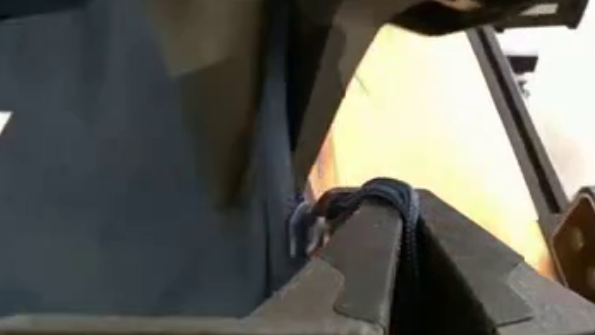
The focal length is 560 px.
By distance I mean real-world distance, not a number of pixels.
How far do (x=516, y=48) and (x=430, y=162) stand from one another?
3.737 feet

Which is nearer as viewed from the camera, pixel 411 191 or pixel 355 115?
pixel 411 191

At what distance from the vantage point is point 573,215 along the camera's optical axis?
237mm

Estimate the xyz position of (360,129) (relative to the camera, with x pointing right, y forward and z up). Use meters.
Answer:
(0.039, 0.334, 0.023)

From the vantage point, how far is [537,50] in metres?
1.355

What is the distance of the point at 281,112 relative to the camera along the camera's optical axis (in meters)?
0.169

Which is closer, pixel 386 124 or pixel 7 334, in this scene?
pixel 7 334

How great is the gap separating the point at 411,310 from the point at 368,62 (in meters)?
0.294

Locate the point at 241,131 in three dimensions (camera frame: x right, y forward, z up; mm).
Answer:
(-15, 153, 10)

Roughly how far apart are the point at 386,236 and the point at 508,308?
0.024 m

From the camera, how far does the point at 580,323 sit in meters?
0.056

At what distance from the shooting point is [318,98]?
0.539 ft

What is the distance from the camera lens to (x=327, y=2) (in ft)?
0.529

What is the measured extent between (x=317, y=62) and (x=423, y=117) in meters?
0.189

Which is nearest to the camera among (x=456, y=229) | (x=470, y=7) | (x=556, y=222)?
(x=456, y=229)

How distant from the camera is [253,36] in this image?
5.83 inches

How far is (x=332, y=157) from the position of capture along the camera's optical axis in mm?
321

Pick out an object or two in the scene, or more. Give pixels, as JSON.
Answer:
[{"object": "dark pull cord", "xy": [396, 193]}]
